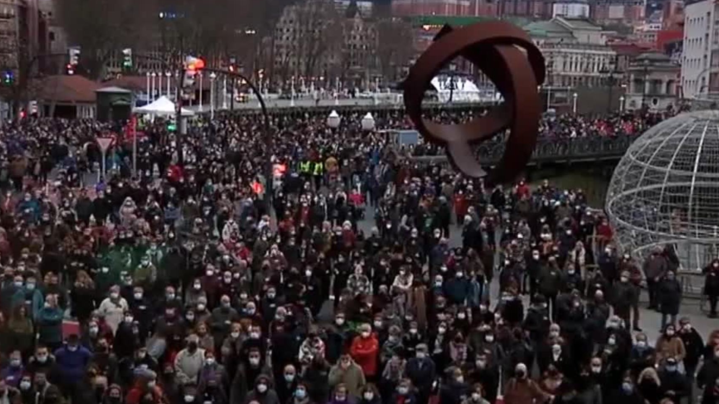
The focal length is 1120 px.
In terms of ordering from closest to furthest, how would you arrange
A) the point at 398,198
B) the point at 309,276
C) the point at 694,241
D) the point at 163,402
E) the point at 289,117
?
the point at 163,402
the point at 309,276
the point at 694,241
the point at 398,198
the point at 289,117

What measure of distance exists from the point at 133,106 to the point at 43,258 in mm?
38803

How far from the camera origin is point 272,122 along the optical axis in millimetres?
61790

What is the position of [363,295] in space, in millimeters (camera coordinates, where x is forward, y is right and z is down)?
(14345, 54, 1192)

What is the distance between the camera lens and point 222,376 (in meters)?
11.5

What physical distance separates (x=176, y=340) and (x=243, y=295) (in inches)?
78.2

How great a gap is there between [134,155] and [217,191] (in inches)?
311

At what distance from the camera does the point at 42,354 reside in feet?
38.4

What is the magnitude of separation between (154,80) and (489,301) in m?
55.6

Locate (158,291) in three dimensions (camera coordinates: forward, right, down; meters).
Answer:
(15.50, -2.79, 1.24)

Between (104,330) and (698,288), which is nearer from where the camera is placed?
(104,330)

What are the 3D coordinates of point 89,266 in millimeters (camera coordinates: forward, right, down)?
(16534, -3993, 959)

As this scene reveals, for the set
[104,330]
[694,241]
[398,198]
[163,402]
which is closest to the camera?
[163,402]

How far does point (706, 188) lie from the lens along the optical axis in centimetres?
2127

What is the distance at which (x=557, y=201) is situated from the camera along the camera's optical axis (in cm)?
2452

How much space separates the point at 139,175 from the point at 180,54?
46.9 m

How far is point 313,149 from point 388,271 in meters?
17.3

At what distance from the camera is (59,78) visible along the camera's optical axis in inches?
2534

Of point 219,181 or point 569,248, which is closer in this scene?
point 569,248

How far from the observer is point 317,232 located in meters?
19.5

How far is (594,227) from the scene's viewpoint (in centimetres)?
2225

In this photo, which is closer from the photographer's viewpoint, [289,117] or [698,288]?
[698,288]

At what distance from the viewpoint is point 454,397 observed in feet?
37.5
